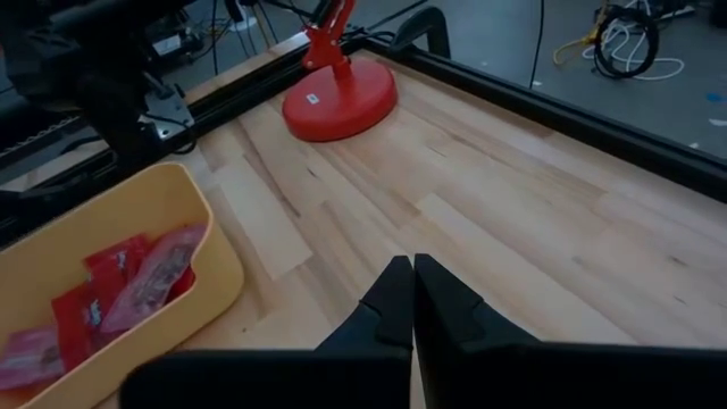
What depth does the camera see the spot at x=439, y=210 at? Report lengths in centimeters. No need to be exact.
It's roughly 32 cm from the lens.
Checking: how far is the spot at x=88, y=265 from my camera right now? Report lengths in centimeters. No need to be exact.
Depth: 34 cm.
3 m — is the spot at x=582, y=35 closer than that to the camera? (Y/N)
Y.
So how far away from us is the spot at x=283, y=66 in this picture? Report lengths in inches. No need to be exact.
That's 23 in.
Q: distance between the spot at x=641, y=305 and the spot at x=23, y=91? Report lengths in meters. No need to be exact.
Around 0.60 m, point to point.
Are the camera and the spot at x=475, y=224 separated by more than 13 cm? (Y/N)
Y.
